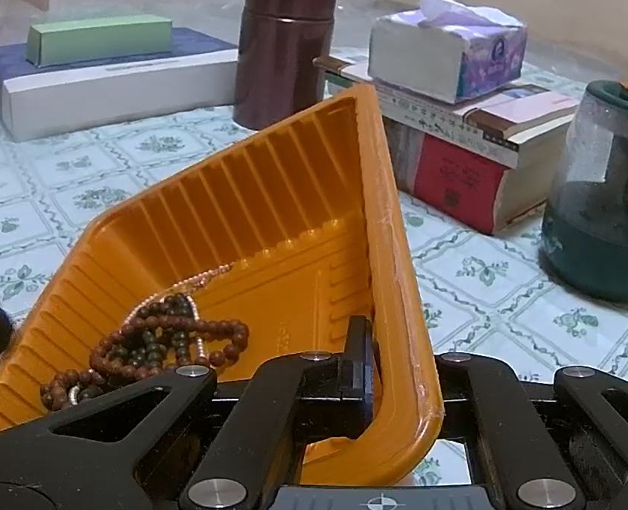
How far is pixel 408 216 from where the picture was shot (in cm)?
49.2

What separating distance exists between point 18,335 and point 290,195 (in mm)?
176

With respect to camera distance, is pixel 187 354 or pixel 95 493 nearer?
pixel 95 493

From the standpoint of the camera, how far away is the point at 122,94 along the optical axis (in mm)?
608

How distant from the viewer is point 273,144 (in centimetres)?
32.8

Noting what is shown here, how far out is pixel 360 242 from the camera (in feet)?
0.973

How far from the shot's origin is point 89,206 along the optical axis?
1.478 feet

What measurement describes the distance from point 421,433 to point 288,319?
0.597ft

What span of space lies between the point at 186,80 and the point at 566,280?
19.31 inches

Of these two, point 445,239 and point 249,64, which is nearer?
point 445,239

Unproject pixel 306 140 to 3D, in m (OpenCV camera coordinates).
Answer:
(-0.005, -0.066, 0.323)

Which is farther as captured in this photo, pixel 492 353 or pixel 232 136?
pixel 232 136

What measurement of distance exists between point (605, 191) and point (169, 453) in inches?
15.11

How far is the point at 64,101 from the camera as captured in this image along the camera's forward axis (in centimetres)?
56.6

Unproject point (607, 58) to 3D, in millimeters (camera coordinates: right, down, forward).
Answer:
(814, -542, 1344)

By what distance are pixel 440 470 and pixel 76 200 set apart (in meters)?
0.365

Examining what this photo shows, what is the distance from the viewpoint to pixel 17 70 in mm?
589

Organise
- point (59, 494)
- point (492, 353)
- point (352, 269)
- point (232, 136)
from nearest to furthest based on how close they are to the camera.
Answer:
point (59, 494) < point (352, 269) < point (492, 353) < point (232, 136)

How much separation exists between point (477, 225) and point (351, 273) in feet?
0.781

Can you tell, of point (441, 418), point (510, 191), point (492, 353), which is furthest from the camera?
point (510, 191)

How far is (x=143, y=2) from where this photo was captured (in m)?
1.380

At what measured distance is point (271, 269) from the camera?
0.323m

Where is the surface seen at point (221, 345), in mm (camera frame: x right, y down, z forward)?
(-47, 46, 281)
